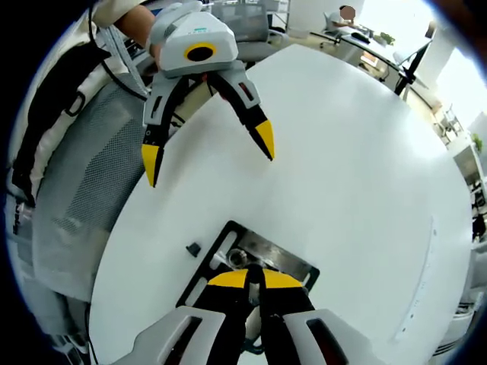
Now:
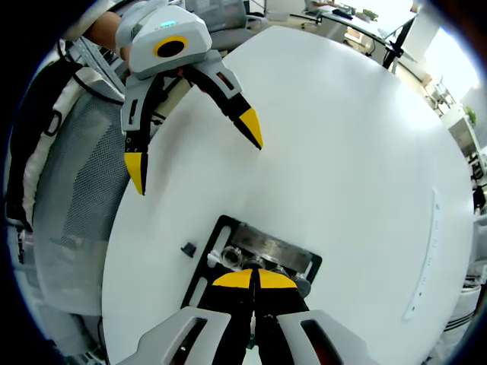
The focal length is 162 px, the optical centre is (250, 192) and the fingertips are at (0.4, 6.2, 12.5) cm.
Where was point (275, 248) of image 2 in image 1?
[278, 255]
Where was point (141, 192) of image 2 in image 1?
[152, 184]
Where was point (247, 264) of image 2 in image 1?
[251, 267]
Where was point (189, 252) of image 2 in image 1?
[193, 252]
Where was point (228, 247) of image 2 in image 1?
[235, 249]
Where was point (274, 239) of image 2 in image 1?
[278, 247]
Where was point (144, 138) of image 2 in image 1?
[163, 135]
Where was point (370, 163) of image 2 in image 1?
[373, 185]
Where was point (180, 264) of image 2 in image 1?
[183, 262]
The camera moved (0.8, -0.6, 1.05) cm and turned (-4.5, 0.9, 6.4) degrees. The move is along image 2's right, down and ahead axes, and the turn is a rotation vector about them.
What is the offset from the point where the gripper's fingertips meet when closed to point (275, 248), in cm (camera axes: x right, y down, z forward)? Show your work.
Match in image 1: (278, 255)
Lens distortion: too large to triangulate
Estimated depth ~ 14.5 cm
Right of the camera ~ 2.3 cm
Down from the camera ~ 5.2 cm
From the fingertips = (right, down, depth) - fingertips = (2.3, 5.2, 14.5) - (0.4, 6.2, 12.5) = (1.9, -1.0, 2.0) cm
Between the fingers? no
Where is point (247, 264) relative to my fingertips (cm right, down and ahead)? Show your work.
Match in image 1: (251, 267)
Lens distortion: small
With the camera's turn undone = (251, 267) rotated by (4.5, -0.9, -6.4) degrees = (256, 252)
Shift in y = 252 - 264 = -12 px
Pixels from centre = 252 - 192 = 60 px
Depth = (focal length * move down - pixels from centre * move ahead) / shift = (162 * (-0.6) - 60 * 1.05) / (-12) = (-97.2 - 63) / (-12) = -160.2 / (-12) = 13.3 cm
Right of the camera ~ -0.2 cm
Down from the camera ~ 6.3 cm
From the fingertips = (right, down, depth) - fingertips = (-0.2, 6.3, 13.3) - (0.4, 6.2, 12.5) = (-0.6, 0.1, 0.8) cm
Between the fingers? maybe
